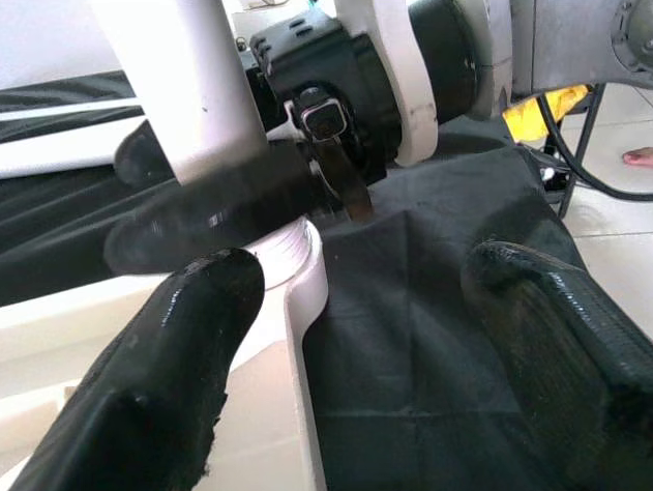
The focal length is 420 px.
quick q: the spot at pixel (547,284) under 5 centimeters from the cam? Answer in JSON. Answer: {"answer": false}
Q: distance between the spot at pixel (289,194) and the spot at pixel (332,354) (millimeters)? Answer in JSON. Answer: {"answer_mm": 137}
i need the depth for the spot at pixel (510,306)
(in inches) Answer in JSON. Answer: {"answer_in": 3.1}
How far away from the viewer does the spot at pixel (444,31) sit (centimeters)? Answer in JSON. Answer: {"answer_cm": 12.4}
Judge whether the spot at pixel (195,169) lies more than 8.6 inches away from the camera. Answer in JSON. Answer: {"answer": false}
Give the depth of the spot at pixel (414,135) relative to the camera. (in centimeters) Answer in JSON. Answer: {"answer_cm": 12.9}
